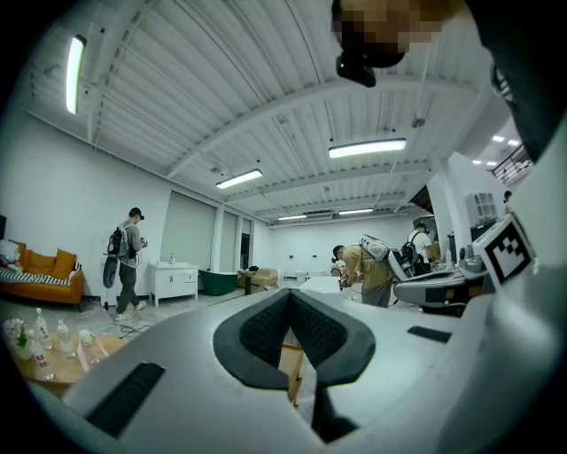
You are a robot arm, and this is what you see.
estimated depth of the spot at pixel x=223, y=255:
157.3 inches
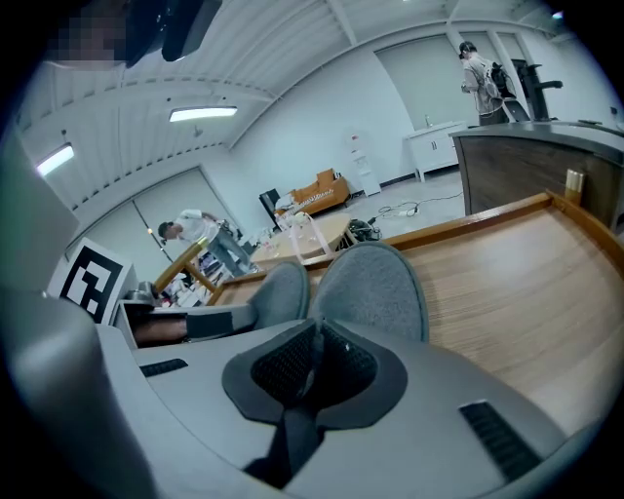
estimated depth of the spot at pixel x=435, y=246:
5.3 inches
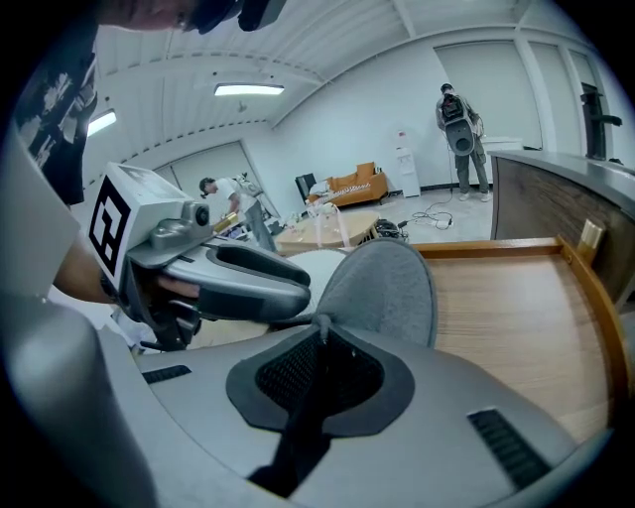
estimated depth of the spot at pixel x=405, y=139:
75.1 inches
